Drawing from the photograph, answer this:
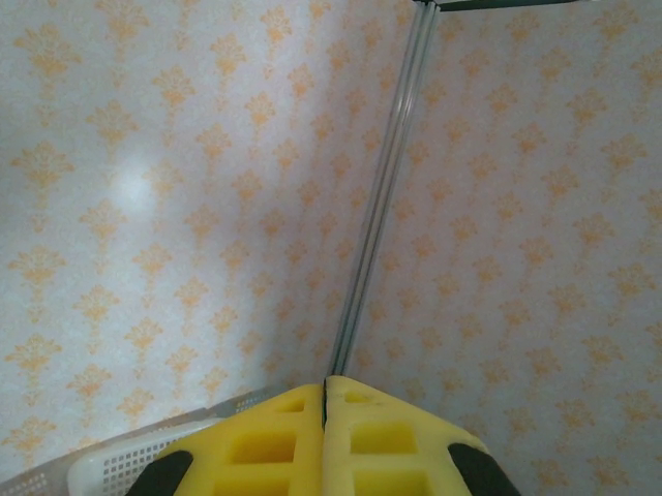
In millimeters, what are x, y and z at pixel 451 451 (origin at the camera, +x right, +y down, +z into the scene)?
(19, 30, 60)

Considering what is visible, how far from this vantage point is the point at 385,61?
0.804 metres

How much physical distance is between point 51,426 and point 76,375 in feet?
0.257

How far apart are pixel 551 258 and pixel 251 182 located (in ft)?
1.736

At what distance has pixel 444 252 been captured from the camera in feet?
2.730

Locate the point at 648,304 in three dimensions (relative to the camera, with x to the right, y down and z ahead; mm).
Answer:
(488, 84, 611)

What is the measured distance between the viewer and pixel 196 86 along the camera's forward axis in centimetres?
55.9

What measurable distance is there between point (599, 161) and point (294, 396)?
733 millimetres

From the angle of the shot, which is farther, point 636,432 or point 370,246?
point 370,246

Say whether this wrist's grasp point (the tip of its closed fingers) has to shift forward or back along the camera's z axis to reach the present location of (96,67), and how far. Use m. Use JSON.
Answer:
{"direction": "forward", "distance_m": 0.375}

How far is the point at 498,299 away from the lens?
0.762 metres

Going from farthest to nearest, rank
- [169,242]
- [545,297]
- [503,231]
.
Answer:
[503,231], [545,297], [169,242]

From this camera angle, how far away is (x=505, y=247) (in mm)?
750

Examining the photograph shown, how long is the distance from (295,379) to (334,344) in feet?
0.424

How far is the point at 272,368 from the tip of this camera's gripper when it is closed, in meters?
0.814

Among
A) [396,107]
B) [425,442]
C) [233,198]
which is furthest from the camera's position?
[396,107]

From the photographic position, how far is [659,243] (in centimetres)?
59.8

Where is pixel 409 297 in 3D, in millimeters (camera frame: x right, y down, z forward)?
(182, 105, 890)

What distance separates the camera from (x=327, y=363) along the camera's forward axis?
3.319 feet

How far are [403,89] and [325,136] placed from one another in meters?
0.224

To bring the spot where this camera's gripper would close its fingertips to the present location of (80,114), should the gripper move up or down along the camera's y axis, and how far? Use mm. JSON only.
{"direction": "up", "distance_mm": 193}

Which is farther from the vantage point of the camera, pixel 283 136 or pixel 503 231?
pixel 503 231

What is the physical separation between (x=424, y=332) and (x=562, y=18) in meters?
0.621

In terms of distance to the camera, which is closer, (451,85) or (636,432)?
(636,432)

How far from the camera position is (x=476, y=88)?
30.41 inches

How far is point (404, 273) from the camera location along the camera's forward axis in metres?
0.893

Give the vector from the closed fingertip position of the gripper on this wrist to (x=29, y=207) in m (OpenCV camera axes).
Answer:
(-0.345, -0.083, 0.373)
